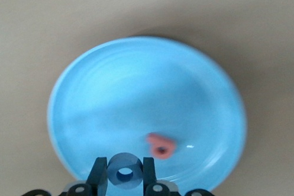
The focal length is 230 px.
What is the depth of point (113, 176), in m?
0.144
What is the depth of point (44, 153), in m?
0.283
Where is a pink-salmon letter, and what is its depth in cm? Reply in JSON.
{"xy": [160, 145], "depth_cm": 24.8}
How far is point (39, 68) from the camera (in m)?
0.244
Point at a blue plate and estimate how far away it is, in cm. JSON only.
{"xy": [125, 87], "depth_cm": 23.5}
